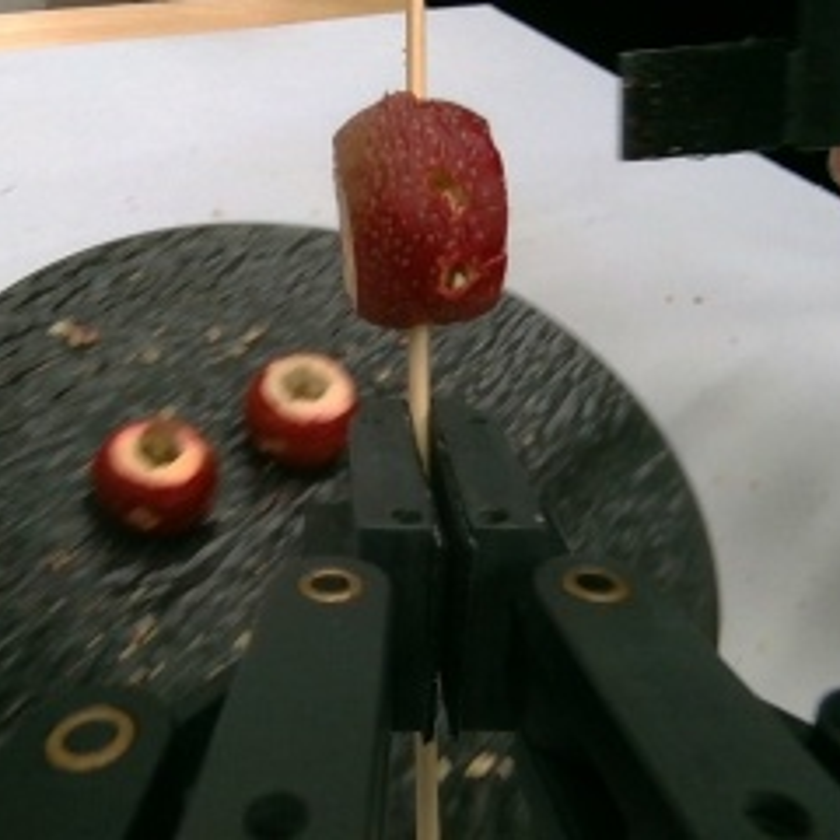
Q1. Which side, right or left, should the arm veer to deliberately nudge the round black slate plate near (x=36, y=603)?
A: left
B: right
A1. A

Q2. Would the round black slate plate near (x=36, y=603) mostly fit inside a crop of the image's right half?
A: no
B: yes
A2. A

